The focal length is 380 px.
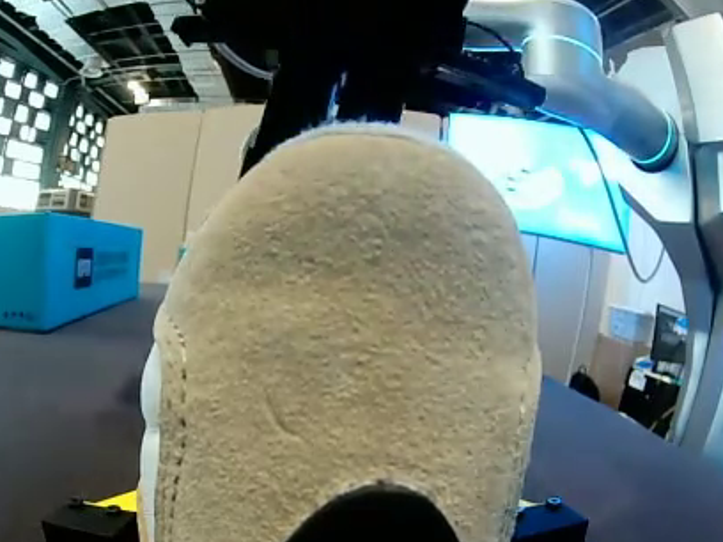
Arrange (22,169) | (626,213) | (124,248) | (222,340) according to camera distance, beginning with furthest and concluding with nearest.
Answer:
(22,169) → (626,213) → (124,248) → (222,340)

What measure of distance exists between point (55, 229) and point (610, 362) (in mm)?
3119

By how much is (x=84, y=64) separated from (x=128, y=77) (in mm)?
852

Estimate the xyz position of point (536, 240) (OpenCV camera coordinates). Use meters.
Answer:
(1.185, -0.251, 2.363)

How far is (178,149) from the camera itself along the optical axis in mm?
2275

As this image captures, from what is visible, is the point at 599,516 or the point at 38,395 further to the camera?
the point at 38,395

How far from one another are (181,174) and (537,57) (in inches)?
94.12

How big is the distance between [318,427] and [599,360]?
3.12 m

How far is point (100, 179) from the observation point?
7.286 feet

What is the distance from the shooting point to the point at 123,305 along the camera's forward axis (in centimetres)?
54.4

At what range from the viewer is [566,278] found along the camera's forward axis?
238.7cm

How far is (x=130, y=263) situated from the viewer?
23.55 inches

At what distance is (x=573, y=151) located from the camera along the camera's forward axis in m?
1.68

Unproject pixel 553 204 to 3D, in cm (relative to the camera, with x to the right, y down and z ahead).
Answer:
(100.0, -38.3, 176.2)

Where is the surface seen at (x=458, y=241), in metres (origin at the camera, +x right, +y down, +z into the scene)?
(0.017, -0.005, 0.063)

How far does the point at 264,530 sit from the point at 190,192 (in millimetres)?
2570

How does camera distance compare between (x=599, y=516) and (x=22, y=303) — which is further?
(x=22, y=303)

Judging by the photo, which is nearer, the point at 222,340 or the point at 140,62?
the point at 222,340

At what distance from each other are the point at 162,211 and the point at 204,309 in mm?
2608

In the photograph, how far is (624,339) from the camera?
7.665 ft

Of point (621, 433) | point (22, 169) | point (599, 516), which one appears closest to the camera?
point (599, 516)

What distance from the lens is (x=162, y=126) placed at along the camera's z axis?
7.418ft

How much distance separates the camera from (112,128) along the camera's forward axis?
2.23 metres
